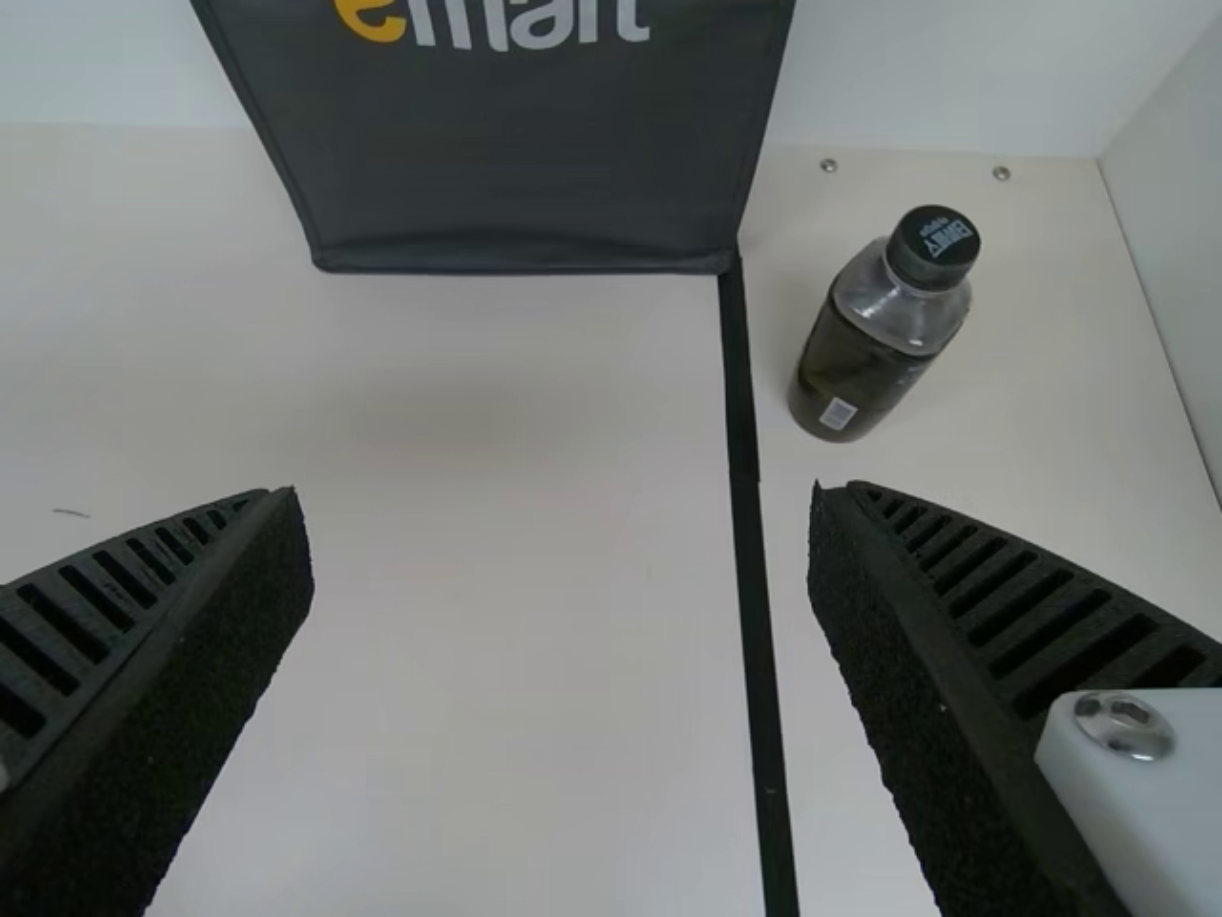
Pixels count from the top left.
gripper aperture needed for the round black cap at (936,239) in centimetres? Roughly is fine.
4 centimeters
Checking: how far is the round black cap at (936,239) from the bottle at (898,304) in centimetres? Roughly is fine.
4 centimeters
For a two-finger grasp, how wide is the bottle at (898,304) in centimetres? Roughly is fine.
6 centimeters
